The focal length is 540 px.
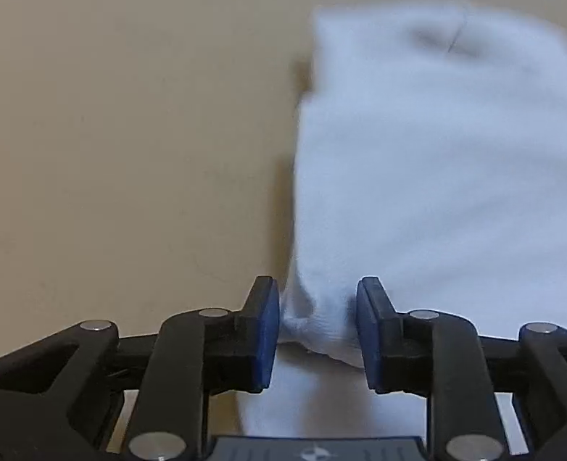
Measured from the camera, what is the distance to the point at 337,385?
165mm

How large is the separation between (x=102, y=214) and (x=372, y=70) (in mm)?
133

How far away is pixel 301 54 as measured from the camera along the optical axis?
0.29m

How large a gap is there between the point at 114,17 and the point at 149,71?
59mm

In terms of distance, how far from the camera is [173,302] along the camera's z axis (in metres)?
0.19

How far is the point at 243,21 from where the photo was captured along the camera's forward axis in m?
0.30

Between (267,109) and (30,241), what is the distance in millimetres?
127

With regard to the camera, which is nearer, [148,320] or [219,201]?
[148,320]

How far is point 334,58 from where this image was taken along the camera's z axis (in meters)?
0.24

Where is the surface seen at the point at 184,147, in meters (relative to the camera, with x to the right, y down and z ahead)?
(-0.044, -0.036, 0.233)

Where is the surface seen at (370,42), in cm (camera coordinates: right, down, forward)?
(4.3, -9.3, 25.3)

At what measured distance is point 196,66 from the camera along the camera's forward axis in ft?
0.88

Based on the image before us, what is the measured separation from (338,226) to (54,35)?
0.658ft

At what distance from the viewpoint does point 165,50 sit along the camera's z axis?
27.4 cm

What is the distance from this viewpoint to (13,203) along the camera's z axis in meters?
0.20

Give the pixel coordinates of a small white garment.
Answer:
(517,198)
